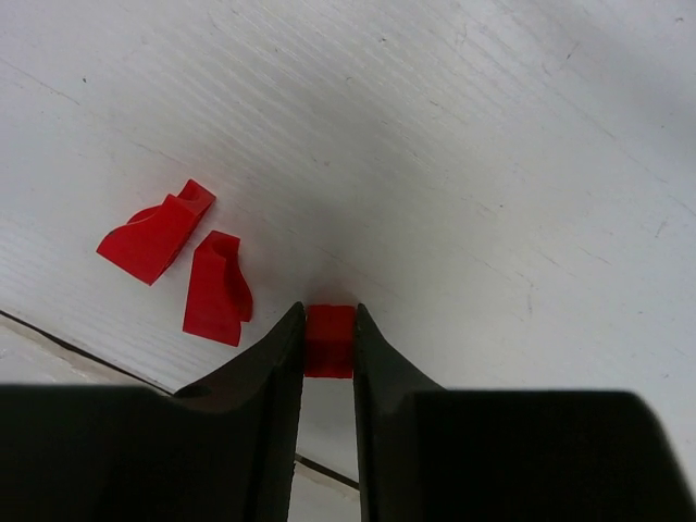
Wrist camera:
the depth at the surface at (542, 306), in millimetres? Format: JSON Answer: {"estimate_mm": 143}
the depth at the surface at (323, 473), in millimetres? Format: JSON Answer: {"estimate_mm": 192}
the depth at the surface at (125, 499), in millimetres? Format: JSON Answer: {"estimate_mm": 34}
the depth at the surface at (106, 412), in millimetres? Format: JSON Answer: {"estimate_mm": 33}
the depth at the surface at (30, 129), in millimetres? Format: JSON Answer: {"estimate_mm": 127}
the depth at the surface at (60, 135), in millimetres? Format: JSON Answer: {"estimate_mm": 128}
